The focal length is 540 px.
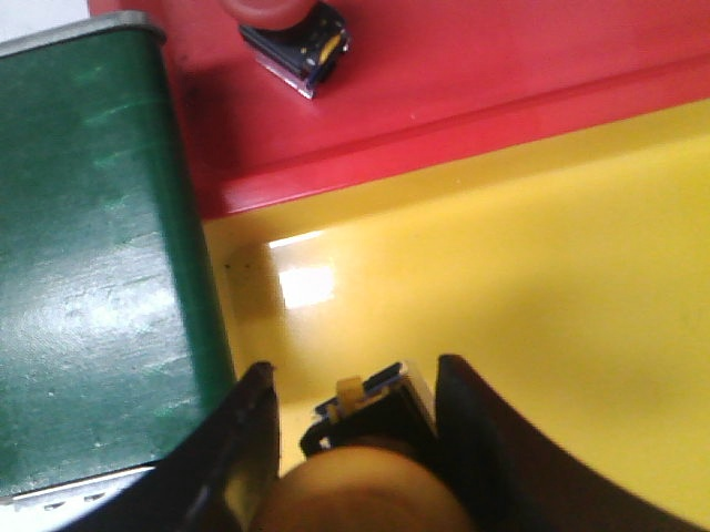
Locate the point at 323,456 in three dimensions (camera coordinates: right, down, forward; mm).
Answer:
(-6, 34, 93)

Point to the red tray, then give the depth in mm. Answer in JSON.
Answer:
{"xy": [466, 67], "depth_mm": 250}

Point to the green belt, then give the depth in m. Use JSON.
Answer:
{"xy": [90, 245], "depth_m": 0.189}

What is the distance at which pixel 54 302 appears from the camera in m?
0.19

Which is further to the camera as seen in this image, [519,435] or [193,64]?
[193,64]

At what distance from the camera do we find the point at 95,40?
190 mm

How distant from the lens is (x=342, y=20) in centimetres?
21.6

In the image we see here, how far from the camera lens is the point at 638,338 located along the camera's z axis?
24.5cm

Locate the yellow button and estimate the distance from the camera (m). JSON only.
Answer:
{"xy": [372, 482], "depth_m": 0.086}

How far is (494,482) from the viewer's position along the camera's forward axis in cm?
7.7

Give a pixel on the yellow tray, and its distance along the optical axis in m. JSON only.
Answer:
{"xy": [533, 255], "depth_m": 0.248}

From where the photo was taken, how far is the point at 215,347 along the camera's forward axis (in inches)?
7.52

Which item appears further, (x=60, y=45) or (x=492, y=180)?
(x=492, y=180)

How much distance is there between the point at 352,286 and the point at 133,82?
0.401 ft

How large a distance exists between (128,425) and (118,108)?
0.11 m

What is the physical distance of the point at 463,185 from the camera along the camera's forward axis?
243 mm

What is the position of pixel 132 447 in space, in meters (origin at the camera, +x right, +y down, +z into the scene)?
(-0.077, 0.066, 0.186)

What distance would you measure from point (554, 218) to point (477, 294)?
49 mm

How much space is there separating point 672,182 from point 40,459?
0.908 feet

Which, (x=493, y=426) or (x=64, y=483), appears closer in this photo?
(x=493, y=426)

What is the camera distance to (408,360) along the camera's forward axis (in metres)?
0.25
